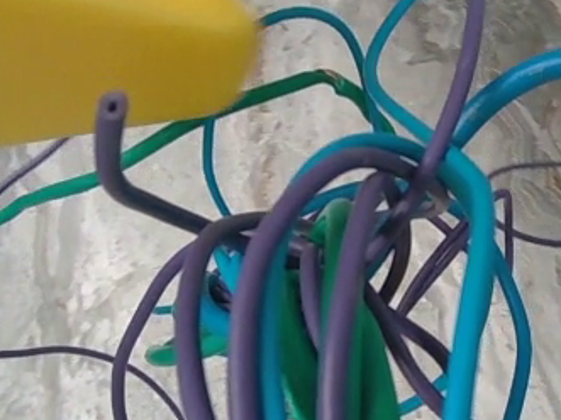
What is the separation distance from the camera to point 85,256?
0.296 m

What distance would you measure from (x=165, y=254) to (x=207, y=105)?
0.691 feet

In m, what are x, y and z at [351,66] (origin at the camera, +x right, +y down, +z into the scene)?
(0.032, -0.063, 0.292)

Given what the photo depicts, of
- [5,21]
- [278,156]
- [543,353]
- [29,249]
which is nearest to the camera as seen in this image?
[5,21]

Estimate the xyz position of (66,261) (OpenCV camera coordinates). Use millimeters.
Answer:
(-90, 22, 299)

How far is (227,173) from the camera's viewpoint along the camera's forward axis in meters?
0.288

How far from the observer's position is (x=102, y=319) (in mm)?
275

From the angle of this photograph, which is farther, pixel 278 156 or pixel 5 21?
pixel 278 156

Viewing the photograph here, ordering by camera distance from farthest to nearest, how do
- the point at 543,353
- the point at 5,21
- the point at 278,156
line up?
the point at 278,156 > the point at 543,353 > the point at 5,21

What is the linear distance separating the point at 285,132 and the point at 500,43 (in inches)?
3.88

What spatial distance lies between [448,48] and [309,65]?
0.064 m

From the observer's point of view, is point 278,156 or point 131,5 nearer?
point 131,5

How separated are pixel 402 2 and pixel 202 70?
0.799 ft

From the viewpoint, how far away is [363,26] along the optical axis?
302 millimetres

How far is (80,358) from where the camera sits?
10.62 inches

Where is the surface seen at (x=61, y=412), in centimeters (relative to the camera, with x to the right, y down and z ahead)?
(-8.0, 7.6, 26.0)

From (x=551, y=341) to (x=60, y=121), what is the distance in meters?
0.174

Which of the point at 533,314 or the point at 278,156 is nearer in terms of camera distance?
the point at 533,314

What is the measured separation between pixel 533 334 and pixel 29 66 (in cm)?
18.0

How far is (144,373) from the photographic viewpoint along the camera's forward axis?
0.253 m

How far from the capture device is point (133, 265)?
28.3 cm

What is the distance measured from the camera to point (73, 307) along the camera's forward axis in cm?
28.4

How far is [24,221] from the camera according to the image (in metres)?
0.323
